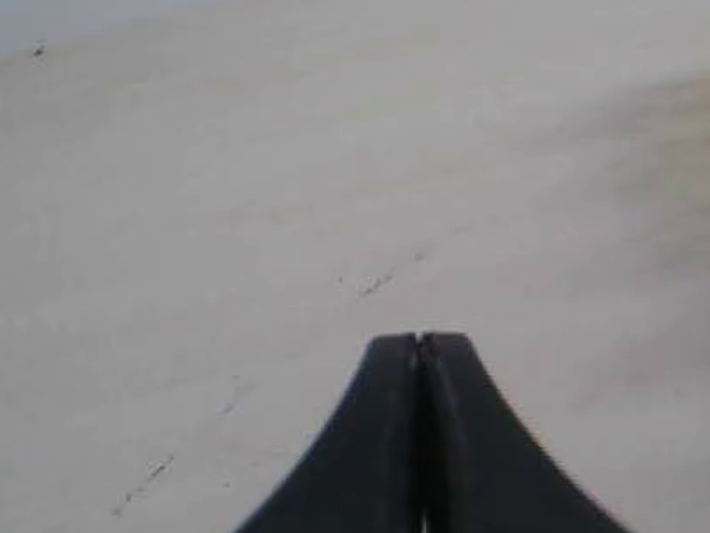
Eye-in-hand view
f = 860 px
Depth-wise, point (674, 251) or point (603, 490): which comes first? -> Point (603, 490).
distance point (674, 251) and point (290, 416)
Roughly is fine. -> About 17 centimeters.
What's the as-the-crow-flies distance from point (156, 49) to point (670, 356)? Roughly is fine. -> About 44 centimeters.
